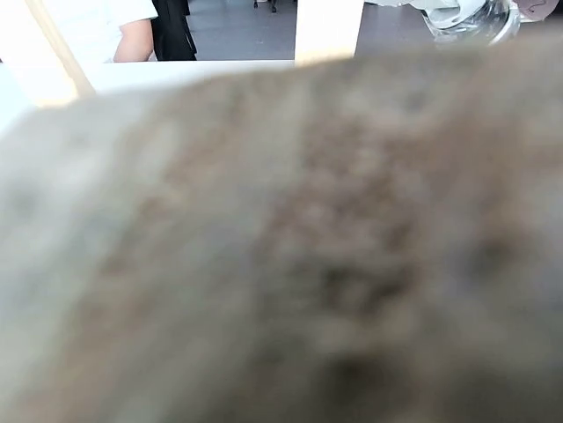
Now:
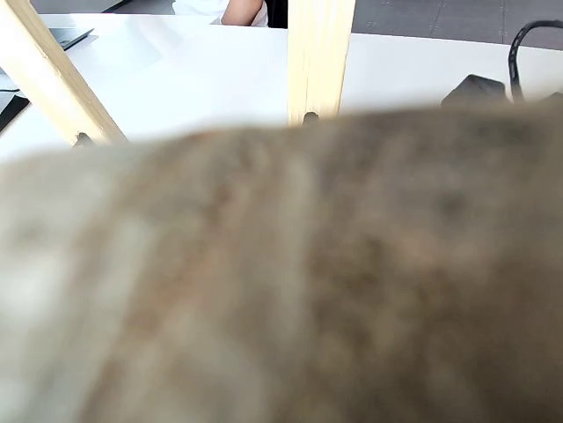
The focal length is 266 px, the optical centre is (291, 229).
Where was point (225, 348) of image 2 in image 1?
[277, 193]
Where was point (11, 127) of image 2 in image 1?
out of view
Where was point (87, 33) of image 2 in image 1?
out of view
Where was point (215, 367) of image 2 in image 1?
[278, 198]
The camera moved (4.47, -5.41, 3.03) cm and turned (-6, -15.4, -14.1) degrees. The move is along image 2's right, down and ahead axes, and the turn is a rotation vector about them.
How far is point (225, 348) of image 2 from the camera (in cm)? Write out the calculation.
Same point in image 1: (277, 193)
Lens distortion: small
Corrected for the turn = (277, 193) rotated by (6, 15.4, 14.1) degrees = (363, 169)
Shift in y = 169 − 348 = -179 px
Pixels from centre = 169 − 229 = -60 px
Depth = (focal length × move down − pixels from centre × move ahead) ÷ shift = (266 × (-5.41) − (-60) × 3.03) ÷ (-179) = (-1439.06 − (-181.8)) ÷ (-179) = -1257.26 ÷ (-179) = 7.0 cm
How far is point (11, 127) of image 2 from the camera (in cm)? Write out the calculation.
Same point in image 1: out of view, so can't triangulate
Estimated depth ≈ 44.0 cm
